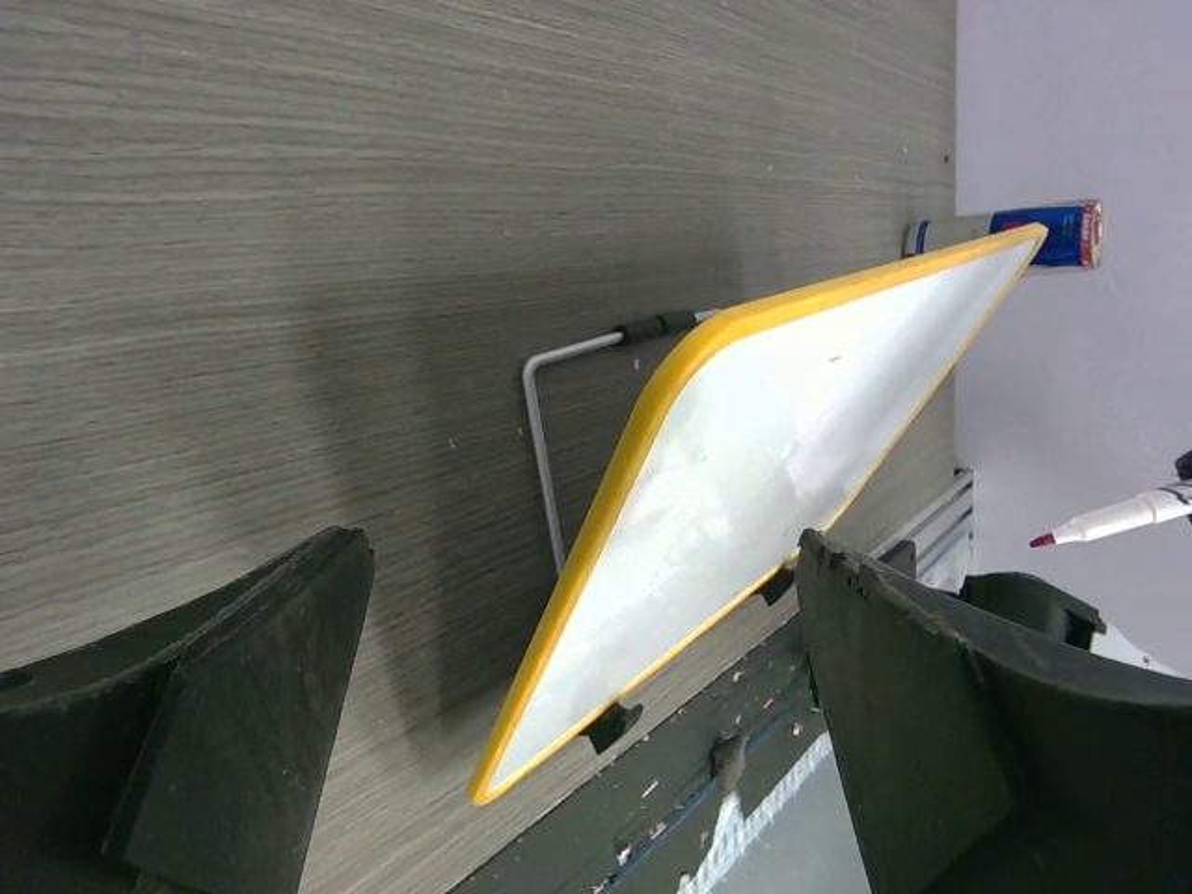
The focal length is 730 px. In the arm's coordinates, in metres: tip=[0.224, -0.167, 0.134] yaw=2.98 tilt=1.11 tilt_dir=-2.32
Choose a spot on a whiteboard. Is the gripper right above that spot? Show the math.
Whiteboard: at (775, 408)
Spot straight below the gripper: (299, 498)
Gap right in the picture ≈ 0.080 m
Gap up in the picture ≈ 0.027 m
Picture right, in the arm's axes = (cos(yaw), sin(yaw)) = (cos(2.98), sin(2.98)) = (-0.987, 0.161)
Picture up, in the arm's axes = (-sin(yaw), cos(yaw)) = (-0.161, -0.987)
Move = gap right × picture right + gap up × picture up = 0.080 × (-0.987, 0.161) + 0.027 × (-0.161, -0.987) = (-0.083, -0.014) m
New position = tip + move = (0.224, -0.167) + (-0.083, -0.014) = (0.141, -0.181) m
Distance to move = √((-0.083)² + (-0.014)²) = 0.084 m
Lined up (within 0.02 m)? 0.084 ≥ 0.02, so no
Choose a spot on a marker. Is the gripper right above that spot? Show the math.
Marker: at (1161, 503)
Spot straight below the gripper: (299, 498)
Gap right in the picture ≈ 0.171 m
Gap up in the picture ≈ -0.001 m
Picture right, in the arm's axes = (cos(yaw), sin(yaw)) = (cos(2.98), sin(2.98)) = (-0.987, 0.161)
Picture up, in the arm's axes = (-sin(yaw), cos(yaw)) = (-0.161, -0.987)
Move = gap right × picture right + gap up × picture up = 0.171 × (-0.987, 0.161) + (-0.001) × (-0.161, -0.987) = (-0.169, 0.029) m
New position = tip + move = (0.224, -0.167) + (-0.169, 0.029) = (0.055, -0.138) m
Distance to move = √((-0.169)² + 0.029²) = 0.171 m
Lined up (within 0.02 m)? 0.171 ≥ 0.02, so no
